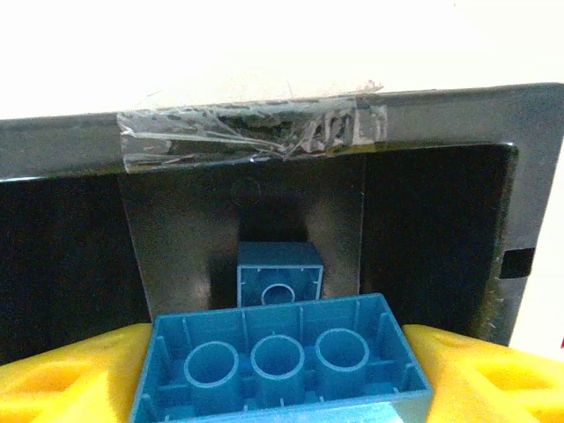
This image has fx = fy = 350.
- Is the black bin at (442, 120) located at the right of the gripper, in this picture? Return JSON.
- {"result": true}
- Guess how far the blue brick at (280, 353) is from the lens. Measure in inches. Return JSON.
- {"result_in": 3.5}
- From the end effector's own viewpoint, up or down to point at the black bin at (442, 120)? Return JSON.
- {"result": "up"}
